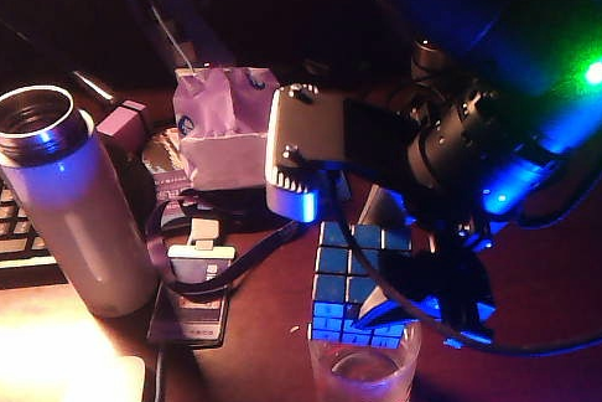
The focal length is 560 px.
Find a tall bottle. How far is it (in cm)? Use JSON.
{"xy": [45, 148], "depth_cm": 36.0}
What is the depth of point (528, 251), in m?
0.560
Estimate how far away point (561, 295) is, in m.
0.527
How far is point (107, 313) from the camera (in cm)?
48.9
